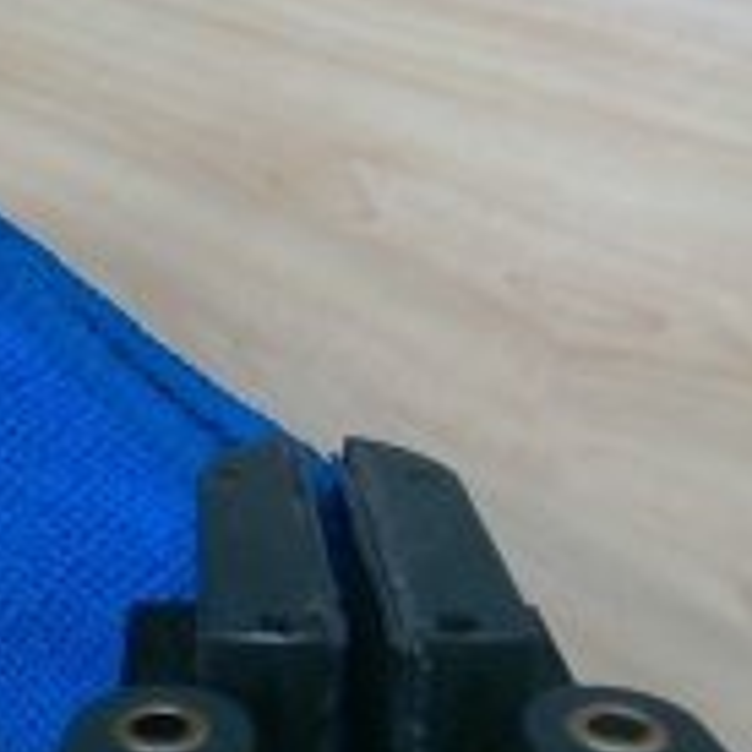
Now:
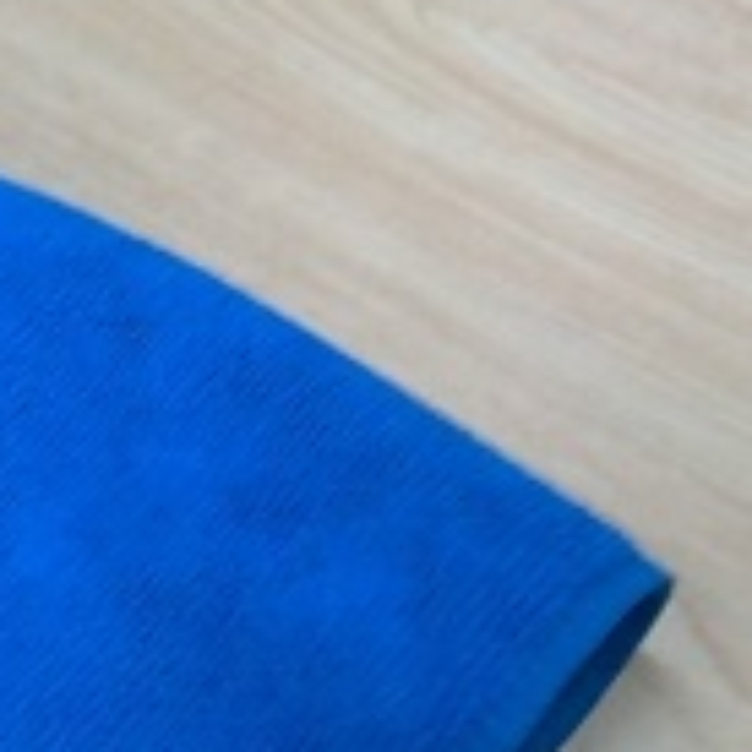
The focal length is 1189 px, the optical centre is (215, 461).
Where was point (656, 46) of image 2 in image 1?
[470, 390]
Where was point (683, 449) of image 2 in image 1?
out of view
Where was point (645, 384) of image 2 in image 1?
out of view
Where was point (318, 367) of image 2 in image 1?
out of view
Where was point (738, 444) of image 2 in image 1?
out of view
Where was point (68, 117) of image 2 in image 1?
out of view
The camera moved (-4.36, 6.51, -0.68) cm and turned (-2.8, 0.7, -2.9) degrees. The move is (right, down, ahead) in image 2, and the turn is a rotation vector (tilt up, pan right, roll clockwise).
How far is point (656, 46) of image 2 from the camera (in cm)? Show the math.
In image 1: (470, 390)
Lens distortion: small
With the camera's turn undone = (470, 390) rotated by (2.8, -0.7, 2.9) degrees = (461, 344)
Shift in y = 344 - 46 = 298 px
Pixels from centre = 344 - 461 = -117 px
Depth = (focal length * move down - pixels from centre * move ahead) / shift = (1189 * 6.51 - (-117) * (-0.68)) / 298 = (7740.39 - 79.56) / 298 = 7660.83 / 298 = 25.7 cm
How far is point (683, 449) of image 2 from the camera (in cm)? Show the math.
In image 1: out of view, so can't triangulate
Depth by eye ≈ 19.2 cm
